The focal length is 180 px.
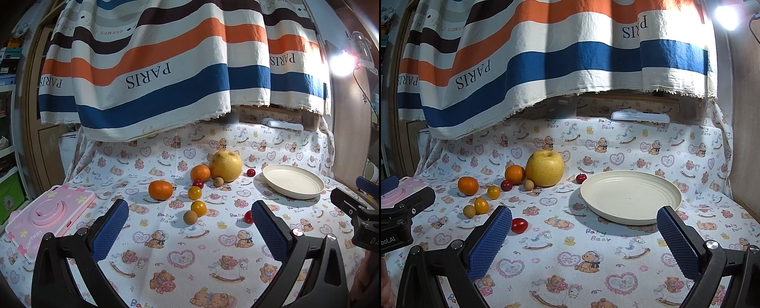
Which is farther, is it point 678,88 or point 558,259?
point 678,88

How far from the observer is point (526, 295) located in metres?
0.135

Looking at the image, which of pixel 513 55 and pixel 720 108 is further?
pixel 720 108

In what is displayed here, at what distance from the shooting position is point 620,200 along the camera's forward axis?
314mm

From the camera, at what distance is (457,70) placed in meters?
0.365

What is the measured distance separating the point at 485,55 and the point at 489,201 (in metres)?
0.362

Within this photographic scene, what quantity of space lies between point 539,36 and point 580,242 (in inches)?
15.76

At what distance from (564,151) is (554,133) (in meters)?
0.049

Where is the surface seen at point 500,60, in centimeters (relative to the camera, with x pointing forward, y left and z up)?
(35.2, 17.0, 22.2)

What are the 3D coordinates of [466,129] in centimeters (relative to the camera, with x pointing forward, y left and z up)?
(40.2, 27.6, 6.4)

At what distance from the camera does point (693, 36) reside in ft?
0.800

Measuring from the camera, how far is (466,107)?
404 mm

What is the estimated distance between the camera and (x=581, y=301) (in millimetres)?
130

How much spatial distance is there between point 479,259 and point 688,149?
46.0cm

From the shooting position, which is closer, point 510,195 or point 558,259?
point 558,259

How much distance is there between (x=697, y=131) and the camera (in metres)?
0.356

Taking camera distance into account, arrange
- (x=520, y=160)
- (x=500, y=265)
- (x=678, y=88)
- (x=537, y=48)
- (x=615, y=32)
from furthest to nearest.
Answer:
(x=520, y=160) → (x=615, y=32) → (x=537, y=48) → (x=678, y=88) → (x=500, y=265)

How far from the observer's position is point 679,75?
280 mm

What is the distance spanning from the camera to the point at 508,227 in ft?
0.333

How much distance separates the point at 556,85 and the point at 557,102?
0.051 meters

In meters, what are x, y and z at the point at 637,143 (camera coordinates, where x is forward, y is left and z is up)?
(0.395, -0.160, 0.025)

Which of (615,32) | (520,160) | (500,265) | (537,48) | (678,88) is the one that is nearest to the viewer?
(500,265)

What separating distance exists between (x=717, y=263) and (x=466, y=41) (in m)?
0.569
